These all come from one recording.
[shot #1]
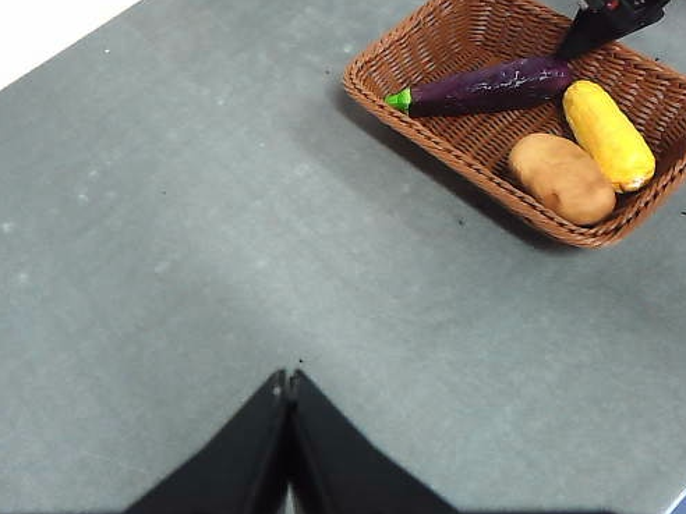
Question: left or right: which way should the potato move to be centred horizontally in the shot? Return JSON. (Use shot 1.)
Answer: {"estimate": "left"}

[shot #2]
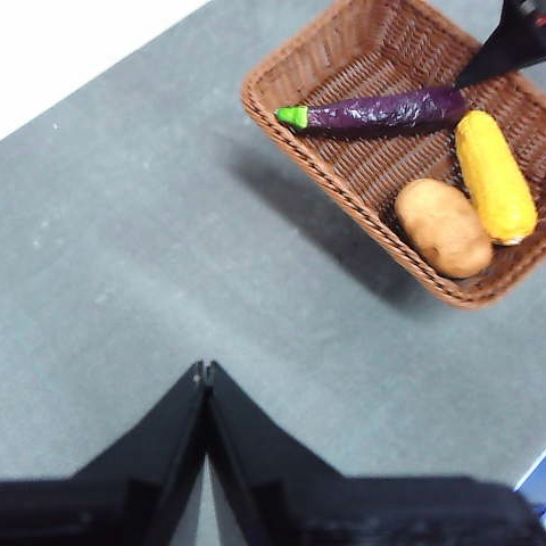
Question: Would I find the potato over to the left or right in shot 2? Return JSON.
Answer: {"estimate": "right"}

